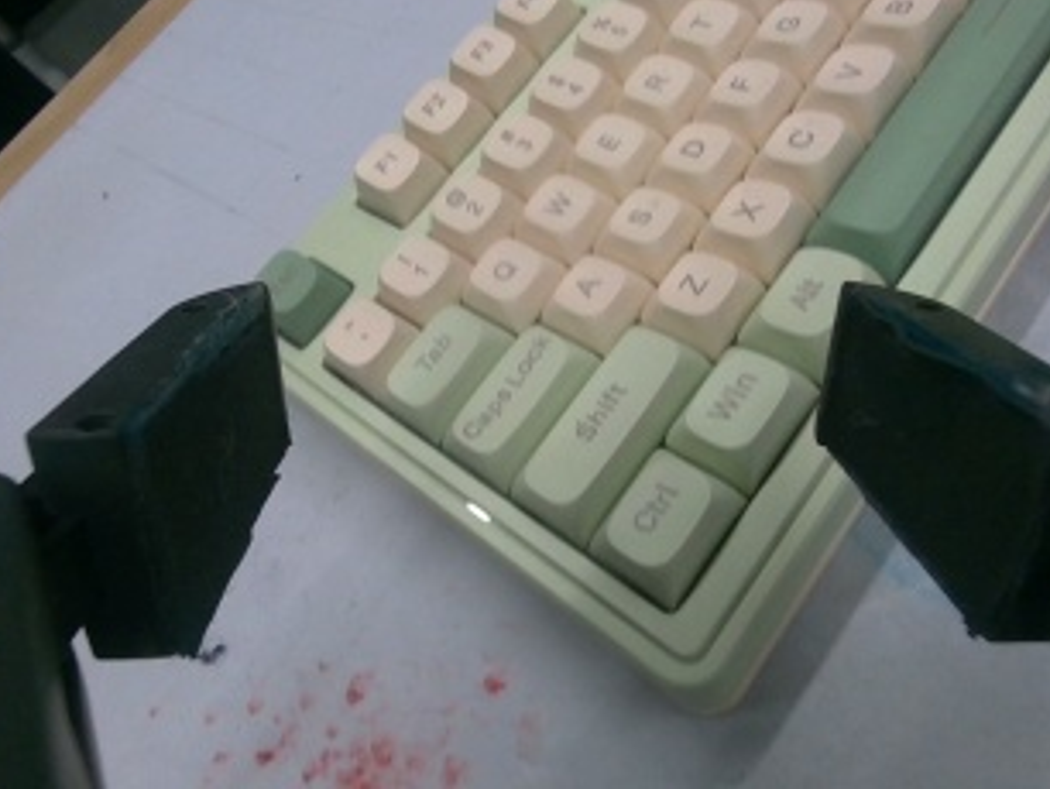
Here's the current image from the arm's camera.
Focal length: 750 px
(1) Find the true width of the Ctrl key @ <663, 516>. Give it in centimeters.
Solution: 1.6
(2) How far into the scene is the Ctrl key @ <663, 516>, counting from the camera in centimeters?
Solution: 12.2
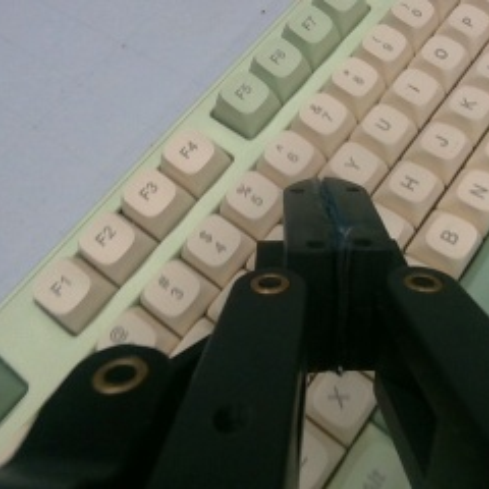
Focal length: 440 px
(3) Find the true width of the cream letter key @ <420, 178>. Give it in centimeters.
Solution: 1.5
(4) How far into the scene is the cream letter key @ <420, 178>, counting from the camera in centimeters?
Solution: 14.0
